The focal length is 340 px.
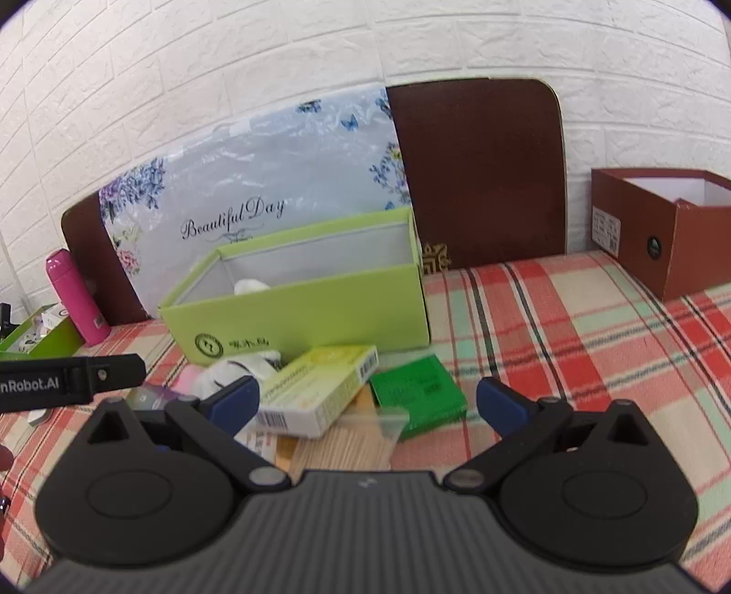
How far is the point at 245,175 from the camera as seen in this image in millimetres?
397

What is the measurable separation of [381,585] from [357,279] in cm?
25.0

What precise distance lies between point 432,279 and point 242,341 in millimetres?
240

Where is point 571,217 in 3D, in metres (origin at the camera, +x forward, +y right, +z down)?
(0.415, 0.295, -0.116)

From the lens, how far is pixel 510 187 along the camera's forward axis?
1.251 feet

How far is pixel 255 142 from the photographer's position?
37.6cm

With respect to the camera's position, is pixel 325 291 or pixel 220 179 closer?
pixel 325 291

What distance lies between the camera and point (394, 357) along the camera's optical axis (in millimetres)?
317

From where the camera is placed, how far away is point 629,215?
30.1cm

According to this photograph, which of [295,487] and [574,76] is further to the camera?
[574,76]

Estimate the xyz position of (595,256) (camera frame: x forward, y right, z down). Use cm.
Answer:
(37.2, 30.2, -5.5)

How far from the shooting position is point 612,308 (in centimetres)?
28.7

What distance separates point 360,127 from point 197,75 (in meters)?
0.248

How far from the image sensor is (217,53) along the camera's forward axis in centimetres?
33.3

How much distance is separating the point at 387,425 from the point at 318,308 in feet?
0.409

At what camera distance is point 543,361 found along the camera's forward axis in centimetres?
26.4

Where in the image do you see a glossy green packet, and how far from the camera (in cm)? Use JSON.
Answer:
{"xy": [417, 394], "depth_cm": 25.1}

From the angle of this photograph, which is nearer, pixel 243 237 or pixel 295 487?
pixel 295 487
